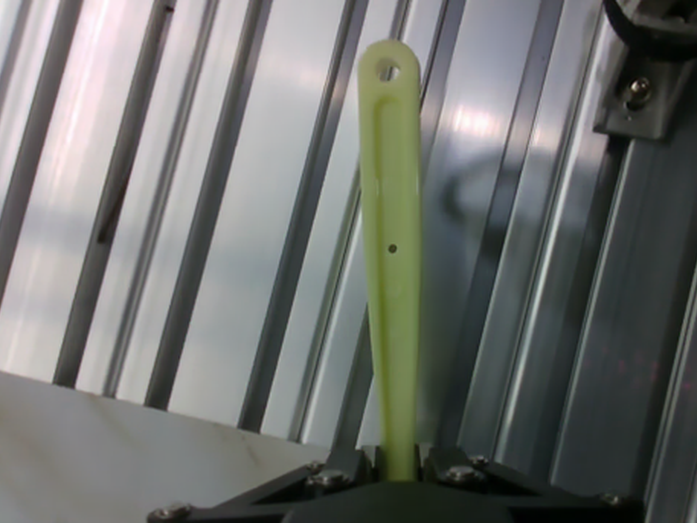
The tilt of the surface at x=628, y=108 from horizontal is 16 deg.
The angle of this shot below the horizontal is 81 deg.
